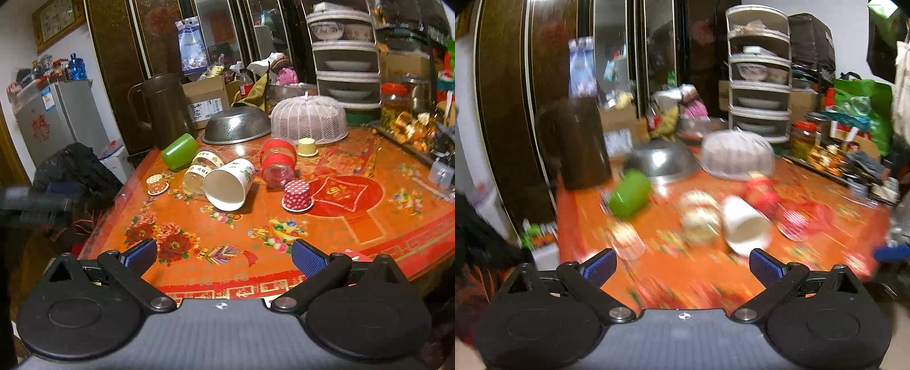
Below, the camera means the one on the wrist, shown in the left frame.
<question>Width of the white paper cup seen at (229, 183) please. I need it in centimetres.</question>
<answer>8.5 centimetres</answer>
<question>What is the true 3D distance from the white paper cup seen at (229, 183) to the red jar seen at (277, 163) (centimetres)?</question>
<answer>8.8 centimetres</answer>
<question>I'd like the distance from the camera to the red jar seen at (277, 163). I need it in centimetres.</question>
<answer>33.5 centimetres</answer>
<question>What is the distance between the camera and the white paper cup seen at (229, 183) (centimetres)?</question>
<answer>32.0 centimetres</answer>
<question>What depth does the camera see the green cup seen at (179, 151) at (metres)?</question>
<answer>0.508 metres</answer>
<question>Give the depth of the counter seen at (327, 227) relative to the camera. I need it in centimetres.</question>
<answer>26.6 centimetres</answer>
